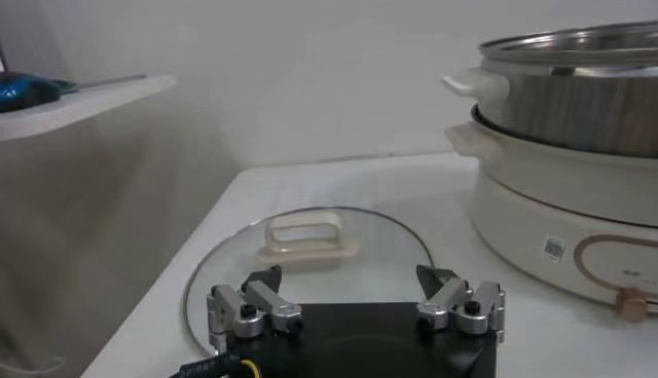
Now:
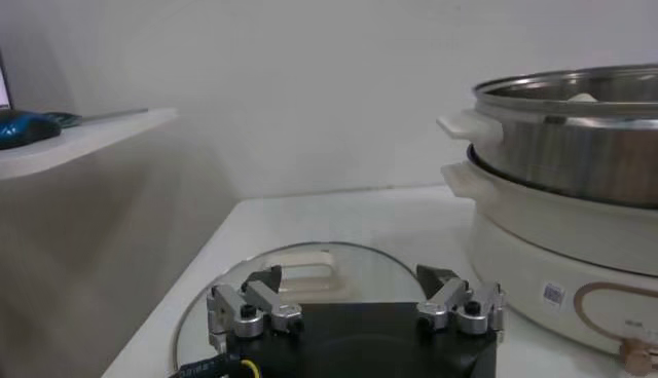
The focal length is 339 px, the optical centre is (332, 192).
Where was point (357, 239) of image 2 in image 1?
[360, 204]
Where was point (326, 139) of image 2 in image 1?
[327, 105]
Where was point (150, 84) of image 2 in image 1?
[147, 50]
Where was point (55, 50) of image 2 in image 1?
[45, 15]
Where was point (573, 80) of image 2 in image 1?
[581, 39]
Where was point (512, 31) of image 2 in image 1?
out of view
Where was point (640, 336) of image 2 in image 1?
[637, 285]
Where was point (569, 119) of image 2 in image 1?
[577, 70]
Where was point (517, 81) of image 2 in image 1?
[524, 41]
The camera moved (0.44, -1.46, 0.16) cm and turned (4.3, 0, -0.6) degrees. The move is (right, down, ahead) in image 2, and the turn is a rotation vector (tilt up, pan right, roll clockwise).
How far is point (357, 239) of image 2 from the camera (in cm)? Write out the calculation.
Same point in image 1: (360, 204)
Lens distortion: small
Without the rotation = (360, 204) rotated by (-4.3, 0, 0.6) degrees = (360, 230)
Shift in y = 230 - 239 = -9 px, too small to triangulate
Depth ~ 52.3 cm
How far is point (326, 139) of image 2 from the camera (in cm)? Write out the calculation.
Same point in image 1: (327, 105)
Lens distortion: small
Without the rotation = (327, 105) rotated by (-4.3, 0, 0.6) degrees = (328, 132)
Shift in y = 132 - 139 = -7 px, too small to triangulate
Depth ~ 67.2 cm
